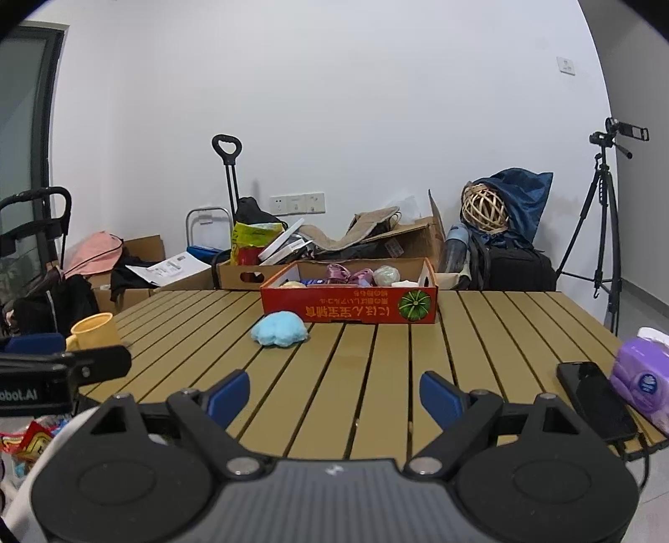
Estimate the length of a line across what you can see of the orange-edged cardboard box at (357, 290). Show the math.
Physical span ~ 31.4 cm
Edge pixels: (260, 290), (437, 290)
Span in the image = 437 - 260 = 177 px
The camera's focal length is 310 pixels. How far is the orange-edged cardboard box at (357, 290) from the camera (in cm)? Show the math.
Distance = focal length * physical span / span in the image = 310 * 31.4 / 177 = 55.0 cm
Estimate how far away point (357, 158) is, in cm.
116.8
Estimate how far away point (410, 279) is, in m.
0.721
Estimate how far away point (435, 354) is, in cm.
42.8
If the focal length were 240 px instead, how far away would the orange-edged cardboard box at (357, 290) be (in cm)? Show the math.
Distance = focal length * physical span / span in the image = 240 * 31.4 / 177 = 42.6 cm
